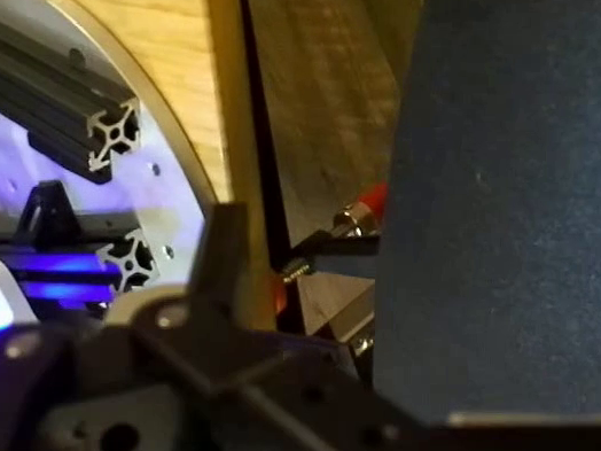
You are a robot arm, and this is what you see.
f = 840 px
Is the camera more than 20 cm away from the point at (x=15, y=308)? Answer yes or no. Yes
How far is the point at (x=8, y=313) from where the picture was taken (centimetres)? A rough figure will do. 41 cm
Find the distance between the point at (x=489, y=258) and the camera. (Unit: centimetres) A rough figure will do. 23 cm
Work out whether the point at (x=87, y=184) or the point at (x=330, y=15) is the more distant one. The point at (x=330, y=15)
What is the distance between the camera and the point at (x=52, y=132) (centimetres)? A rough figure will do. 34 cm
